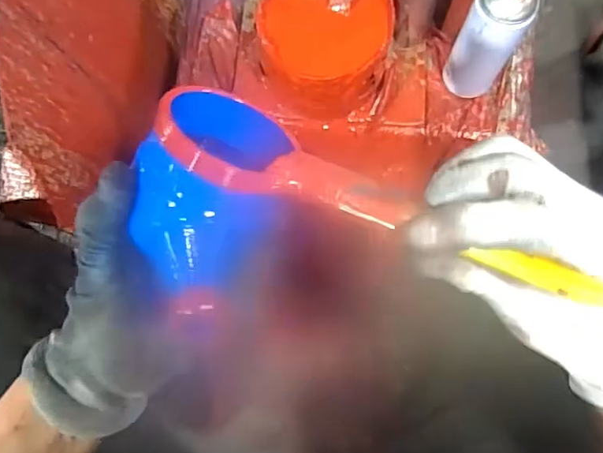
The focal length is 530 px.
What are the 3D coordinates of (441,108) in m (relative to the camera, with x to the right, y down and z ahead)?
(0.179, -0.152, 0.679)

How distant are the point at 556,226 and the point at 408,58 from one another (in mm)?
521

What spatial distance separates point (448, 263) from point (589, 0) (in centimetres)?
97.4

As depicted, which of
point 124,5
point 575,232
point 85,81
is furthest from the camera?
point 124,5

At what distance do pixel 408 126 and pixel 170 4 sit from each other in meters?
0.469

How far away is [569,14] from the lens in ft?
3.309

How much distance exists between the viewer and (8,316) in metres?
0.410

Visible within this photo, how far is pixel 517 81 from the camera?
708mm

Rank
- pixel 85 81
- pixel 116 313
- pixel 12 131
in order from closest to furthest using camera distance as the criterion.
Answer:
pixel 116 313
pixel 12 131
pixel 85 81

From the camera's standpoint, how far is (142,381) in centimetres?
31.3

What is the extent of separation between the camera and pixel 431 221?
23.2 cm

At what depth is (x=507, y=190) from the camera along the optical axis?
0.238 metres

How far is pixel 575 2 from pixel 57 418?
3.584 ft

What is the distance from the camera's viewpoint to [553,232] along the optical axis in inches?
9.08

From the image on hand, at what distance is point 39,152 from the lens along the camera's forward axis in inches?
18.98

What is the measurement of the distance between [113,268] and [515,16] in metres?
0.488

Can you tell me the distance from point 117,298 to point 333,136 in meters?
0.453

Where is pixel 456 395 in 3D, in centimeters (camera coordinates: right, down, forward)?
(13.0, 14.0, 45.4)

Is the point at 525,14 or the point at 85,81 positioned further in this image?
the point at 85,81

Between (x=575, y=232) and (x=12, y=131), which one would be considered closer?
(x=575, y=232)

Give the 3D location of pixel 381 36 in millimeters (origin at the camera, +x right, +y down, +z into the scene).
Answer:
(93, -222, 614)

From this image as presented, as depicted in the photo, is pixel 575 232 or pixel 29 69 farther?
pixel 29 69

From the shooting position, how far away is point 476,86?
0.680 m
